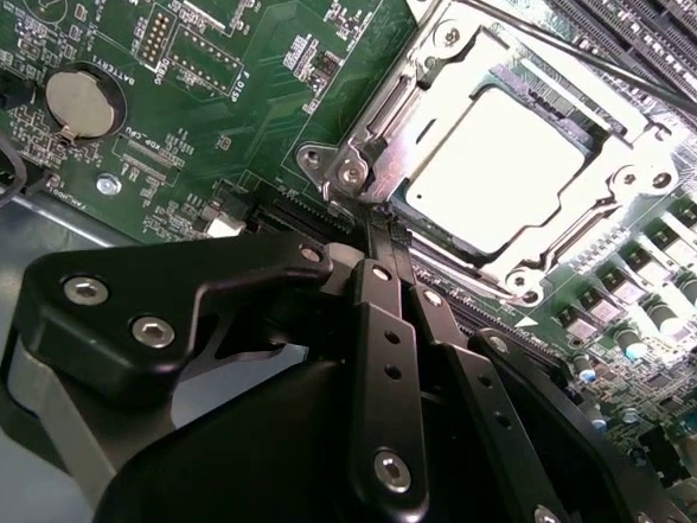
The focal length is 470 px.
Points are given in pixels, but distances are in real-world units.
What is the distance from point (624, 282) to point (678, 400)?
0.08 meters

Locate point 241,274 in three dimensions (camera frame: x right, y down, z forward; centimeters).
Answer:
(-2.1, 0.3, 9.3)

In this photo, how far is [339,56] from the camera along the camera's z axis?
13.2cm

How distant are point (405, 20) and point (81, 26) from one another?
91 mm

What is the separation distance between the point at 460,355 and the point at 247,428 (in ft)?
0.16

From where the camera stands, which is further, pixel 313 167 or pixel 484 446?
pixel 313 167

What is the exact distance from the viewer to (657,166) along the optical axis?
5.59 inches

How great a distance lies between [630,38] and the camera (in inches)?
4.86

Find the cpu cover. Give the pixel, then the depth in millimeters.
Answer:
[440,74], 126 millimeters

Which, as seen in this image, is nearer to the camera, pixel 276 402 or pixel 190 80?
pixel 276 402

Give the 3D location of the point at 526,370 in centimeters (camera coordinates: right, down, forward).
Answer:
(4.2, 2.5, 10.9)

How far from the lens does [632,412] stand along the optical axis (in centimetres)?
20.2

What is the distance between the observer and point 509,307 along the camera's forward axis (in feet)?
0.58

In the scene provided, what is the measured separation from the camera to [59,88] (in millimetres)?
134

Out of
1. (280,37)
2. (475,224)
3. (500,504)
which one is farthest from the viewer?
(475,224)

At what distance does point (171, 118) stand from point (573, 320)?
15.4 centimetres

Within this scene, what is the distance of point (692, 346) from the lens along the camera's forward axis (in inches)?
7.21

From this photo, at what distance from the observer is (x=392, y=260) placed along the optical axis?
0.433 ft
